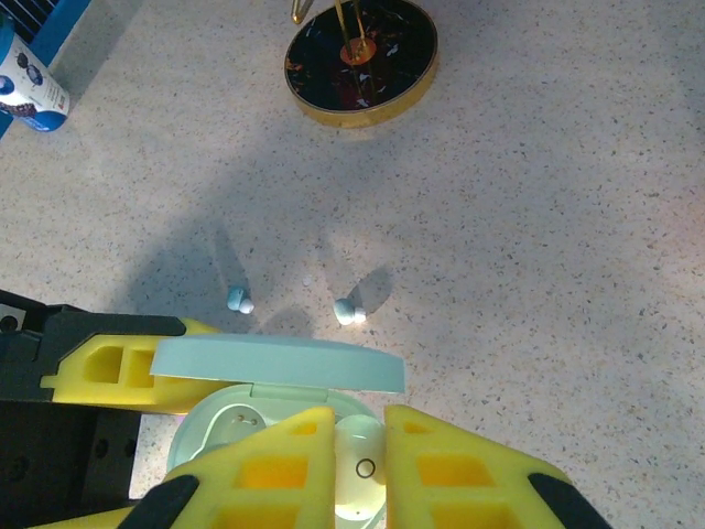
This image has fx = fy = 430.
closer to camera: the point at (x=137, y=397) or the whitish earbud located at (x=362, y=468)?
the whitish earbud located at (x=362, y=468)

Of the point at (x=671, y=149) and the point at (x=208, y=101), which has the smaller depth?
the point at (x=671, y=149)

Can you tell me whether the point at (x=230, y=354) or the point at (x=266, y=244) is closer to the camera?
the point at (x=230, y=354)

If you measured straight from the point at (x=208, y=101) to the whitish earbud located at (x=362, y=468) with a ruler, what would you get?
473 millimetres

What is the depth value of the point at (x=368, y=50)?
420 millimetres

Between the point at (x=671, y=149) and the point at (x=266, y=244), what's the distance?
346 millimetres

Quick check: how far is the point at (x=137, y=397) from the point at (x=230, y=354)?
54 millimetres

